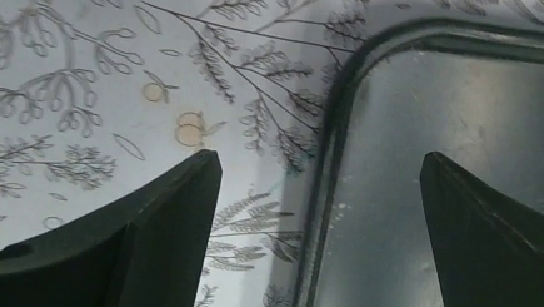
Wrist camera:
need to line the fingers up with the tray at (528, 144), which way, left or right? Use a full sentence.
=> Relative to the end effector, the tray at (528, 144) falls on the right.
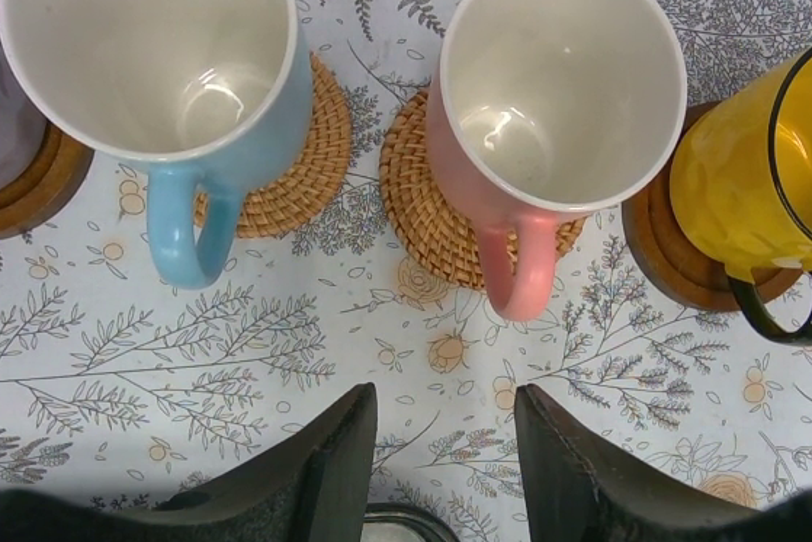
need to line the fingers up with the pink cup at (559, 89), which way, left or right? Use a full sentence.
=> Relative to the end effector, the pink cup at (559, 89) falls on the right.
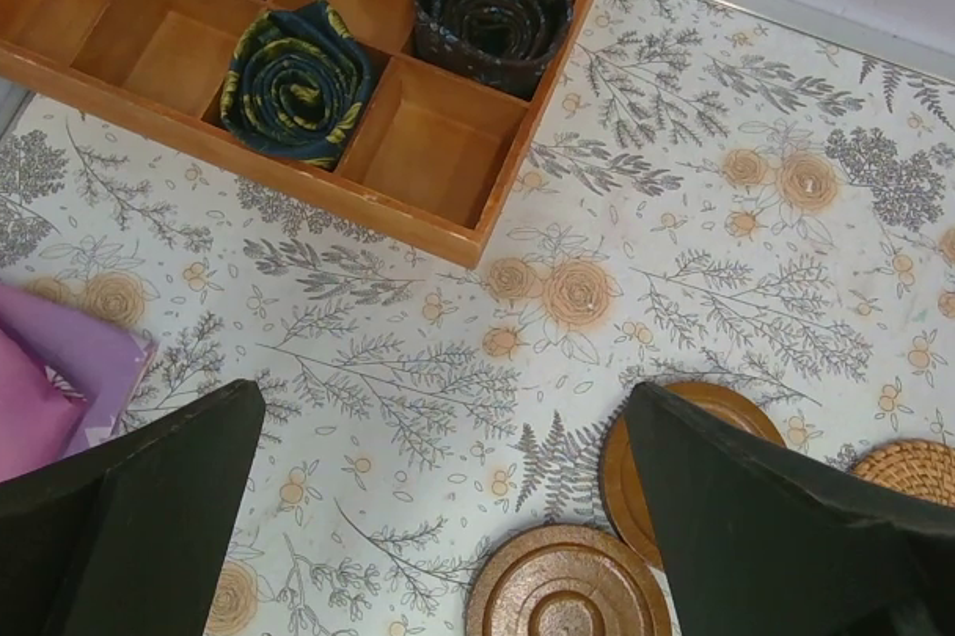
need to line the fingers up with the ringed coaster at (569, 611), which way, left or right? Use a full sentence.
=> Relative to the end effector, the ringed coaster at (569, 611) falls on the right.
